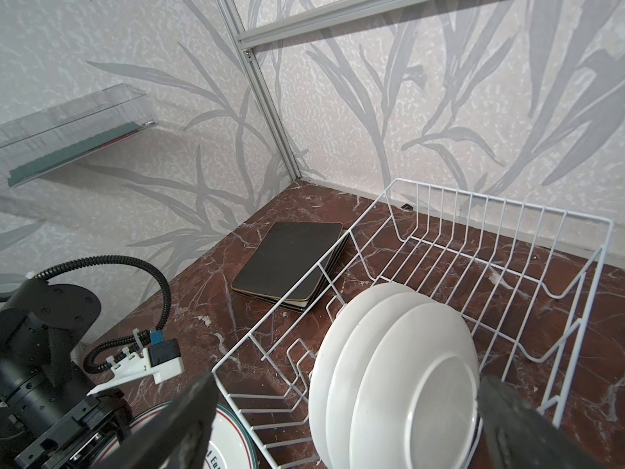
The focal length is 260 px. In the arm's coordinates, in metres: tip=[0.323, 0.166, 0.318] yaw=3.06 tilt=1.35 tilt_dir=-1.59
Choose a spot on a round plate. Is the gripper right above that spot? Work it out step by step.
Round plate: at (229, 430)
Going straight down, the gripper lands: below the image
Error right in the image: about -0.237 m
Error up in the image: about 0.082 m
Image right, in the arm's axes = (cos(yaw), sin(yaw)) = (cos(3.06), sin(3.06)) = (-0.997, 0.082)
Image up, in the arm's axes = (-sin(yaw), cos(yaw)) = (-0.082, -0.997)
Move = error right * image right + error up * image up = -0.237 * (-0.997, 0.082) + 0.082 * (-0.082, -0.997) = (0.230, -0.101) m
Goal = tip + move = (0.323, 0.166) + (0.230, -0.101) = (0.553, 0.065) m
Distance to move = sqrt(0.230^2 + (-0.101)^2) = 0.251 m
Lined up (within 0.02 m)? 0.251 >= 0.02, so no
